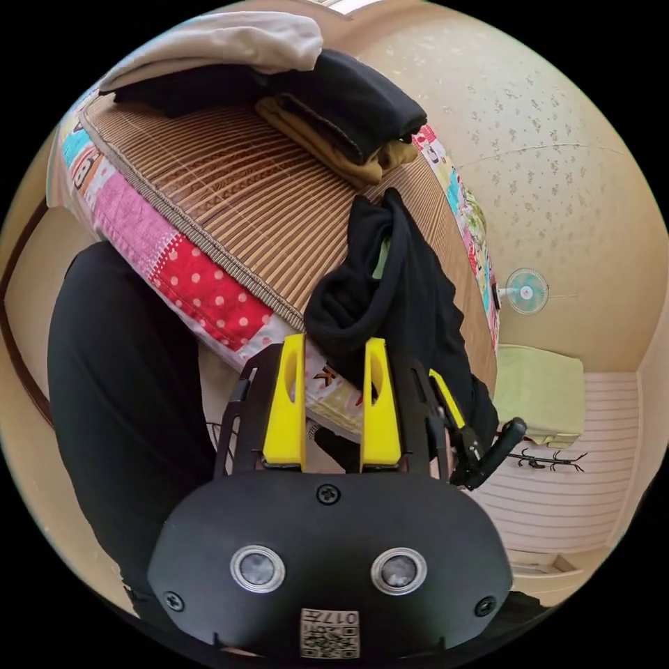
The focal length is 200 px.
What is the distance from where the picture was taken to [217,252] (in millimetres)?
137

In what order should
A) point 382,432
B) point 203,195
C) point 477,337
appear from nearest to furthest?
point 382,432 < point 203,195 < point 477,337

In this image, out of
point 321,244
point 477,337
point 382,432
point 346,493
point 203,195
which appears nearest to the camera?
point 346,493

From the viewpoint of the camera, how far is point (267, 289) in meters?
0.165

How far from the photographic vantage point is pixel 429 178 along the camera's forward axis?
51.5 centimetres

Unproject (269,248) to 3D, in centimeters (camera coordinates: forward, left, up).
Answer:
(16.8, 6.5, 8.8)

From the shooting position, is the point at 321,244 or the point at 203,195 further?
the point at 321,244

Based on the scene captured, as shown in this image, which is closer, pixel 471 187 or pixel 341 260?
pixel 341 260

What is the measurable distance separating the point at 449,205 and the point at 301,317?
35.16 inches

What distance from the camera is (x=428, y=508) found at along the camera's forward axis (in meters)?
0.041

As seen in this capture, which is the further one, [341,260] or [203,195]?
[341,260]

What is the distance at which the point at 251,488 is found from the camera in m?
0.045

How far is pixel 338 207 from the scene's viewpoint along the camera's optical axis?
0.760 feet

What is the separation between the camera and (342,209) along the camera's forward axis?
23.6cm

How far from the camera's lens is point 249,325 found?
6.60 inches

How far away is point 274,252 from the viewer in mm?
171

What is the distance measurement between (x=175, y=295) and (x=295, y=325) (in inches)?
4.52

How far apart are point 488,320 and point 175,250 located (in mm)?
1452

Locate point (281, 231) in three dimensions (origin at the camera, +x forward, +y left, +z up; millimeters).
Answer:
(177, 57, 112)

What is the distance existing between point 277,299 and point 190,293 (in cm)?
7.9

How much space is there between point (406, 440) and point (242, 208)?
0.721 ft

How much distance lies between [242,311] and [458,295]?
67.8 centimetres

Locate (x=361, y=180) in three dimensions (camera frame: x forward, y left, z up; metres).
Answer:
(0.233, -0.035, 0.238)
